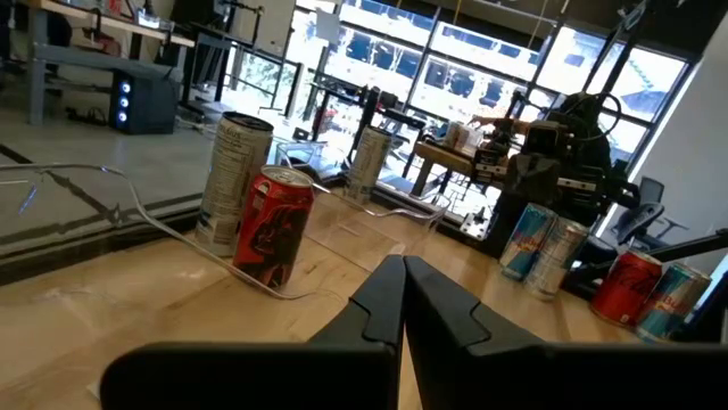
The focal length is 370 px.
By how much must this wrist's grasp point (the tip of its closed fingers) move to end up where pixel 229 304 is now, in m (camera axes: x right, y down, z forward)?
(-0.131, 0.064, 0.210)

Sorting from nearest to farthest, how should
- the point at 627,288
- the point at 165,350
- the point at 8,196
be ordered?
the point at 165,350, the point at 8,196, the point at 627,288

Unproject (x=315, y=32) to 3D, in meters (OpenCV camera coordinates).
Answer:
(-0.514, -1.737, 3.621)

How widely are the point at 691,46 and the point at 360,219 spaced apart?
3.615 m

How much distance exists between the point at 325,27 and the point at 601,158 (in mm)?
3597

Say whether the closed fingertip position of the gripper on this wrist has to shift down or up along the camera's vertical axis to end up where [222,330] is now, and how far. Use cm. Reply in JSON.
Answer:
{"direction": "down", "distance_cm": 7.8}

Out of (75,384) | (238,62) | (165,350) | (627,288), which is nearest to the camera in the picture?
(165,350)

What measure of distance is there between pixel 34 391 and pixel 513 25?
12.438 ft

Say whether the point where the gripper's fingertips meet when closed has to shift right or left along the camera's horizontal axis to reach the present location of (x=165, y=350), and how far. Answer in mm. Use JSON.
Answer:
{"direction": "left", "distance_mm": 30}

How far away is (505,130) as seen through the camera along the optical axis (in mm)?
570

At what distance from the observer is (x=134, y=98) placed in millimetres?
2854

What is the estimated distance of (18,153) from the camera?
1.893 meters

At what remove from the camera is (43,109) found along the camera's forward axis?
8.106 feet

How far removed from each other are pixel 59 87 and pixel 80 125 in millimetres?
510

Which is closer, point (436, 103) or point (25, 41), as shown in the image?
point (25, 41)

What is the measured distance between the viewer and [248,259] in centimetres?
37.1

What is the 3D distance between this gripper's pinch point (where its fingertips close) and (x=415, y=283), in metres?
0.025

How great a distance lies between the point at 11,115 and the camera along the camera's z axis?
224.1 centimetres

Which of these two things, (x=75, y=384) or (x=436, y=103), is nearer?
(x=75, y=384)

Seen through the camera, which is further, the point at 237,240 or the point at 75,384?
the point at 237,240

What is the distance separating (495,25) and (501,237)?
10.612 ft

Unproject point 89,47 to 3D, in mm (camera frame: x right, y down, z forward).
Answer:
(-2059, -1192, 2694)

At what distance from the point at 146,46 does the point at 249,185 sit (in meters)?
3.372

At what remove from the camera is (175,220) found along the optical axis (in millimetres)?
412

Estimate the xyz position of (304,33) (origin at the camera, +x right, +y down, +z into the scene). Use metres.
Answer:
(-0.634, -1.746, 3.662)

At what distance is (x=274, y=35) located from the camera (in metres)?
3.696

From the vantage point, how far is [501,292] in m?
0.507
